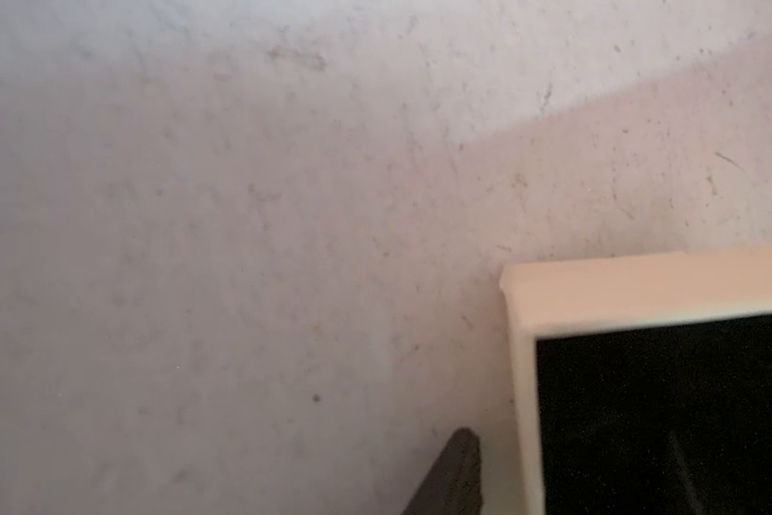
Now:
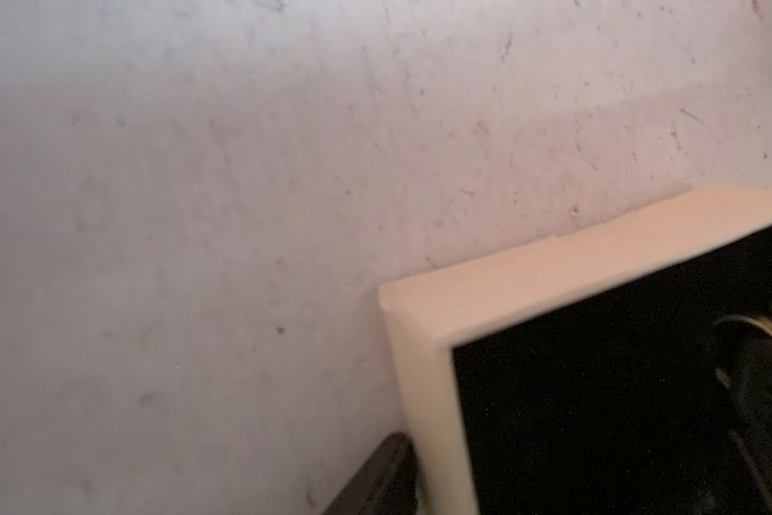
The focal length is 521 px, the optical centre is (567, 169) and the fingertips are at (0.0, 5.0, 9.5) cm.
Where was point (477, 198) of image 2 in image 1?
[513, 253]
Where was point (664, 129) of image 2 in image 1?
[699, 174]
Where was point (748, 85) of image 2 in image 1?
out of view
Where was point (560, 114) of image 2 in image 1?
[598, 163]
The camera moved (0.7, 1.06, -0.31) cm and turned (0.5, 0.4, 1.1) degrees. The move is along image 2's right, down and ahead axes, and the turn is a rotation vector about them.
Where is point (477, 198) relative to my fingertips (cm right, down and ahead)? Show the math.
In image 1: (513, 253)
Lens distortion: small
Corrected for the turn = (513, 253) rotated by (-0.5, -0.4, -1.1) degrees = (511, 259)
Disparity in y = 259 − 198 = 61 px
Pixels from centre = 259 − 169 = 90 px
Depth = (focal length × move down − pixels from centre × move ahead) ÷ disparity = (521 × 1.06 − 90 × (-0.31)) ÷ 61 = (552.26 − (-27.9)) ÷ 61 = 580.16 ÷ 61 = 9.5 cm
Right of the camera = (x − centre x) × depth ÷ focal length = (477 − 567) × 9.5 ÷ 521 = -1.6 cm
Down from the camera = (y − centre y) × depth ÷ focal length = (198 − 169) × 9.5 ÷ 521 = 0.5 cm
From the fingertips = (right, down, depth) − fingertips = (-1.6, 0.5, 9.5) − (0.0, 5.0, 9.5) = (-1.6, -4.5, 0.0) cm
Between the fingers? no
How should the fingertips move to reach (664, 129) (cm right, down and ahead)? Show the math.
In image 1: (699, 174)
Lens distortion: small
Corrected for the turn = (699, 174) rotated by (-0.5, -0.4, -1.1) degrees = (695, 176)
Disparity in y = 176 − 129 = 47 px
Pixels from centre = 176 − 169 = 7 px
Depth = (focal length × move down − pixels from centre × move ahead) ÷ disparity = (521 × 1.06 − 7 × (-0.31)) ÷ 47 = (552.26 − (-2.17)) ÷ 47 = 554.43 ÷ 47 = 11.8 cm
Right of the camera = (x − centre x) × depth ÷ focal length = (664 − 567) × 11.8 ÷ 521 = 2.2 cm
Down from the camera = (y − centre y) × depth ÷ focal length = (129 − 169) × 11.8 ÷ 521 = -0.9 cm
From the fingertips = (right, down, depth) − fingertips = (2.2, -0.9, 11.8) − (0.0, 5.0, 9.5) = (2.2, -5.9, 2.3) cm
Between the fingers? no
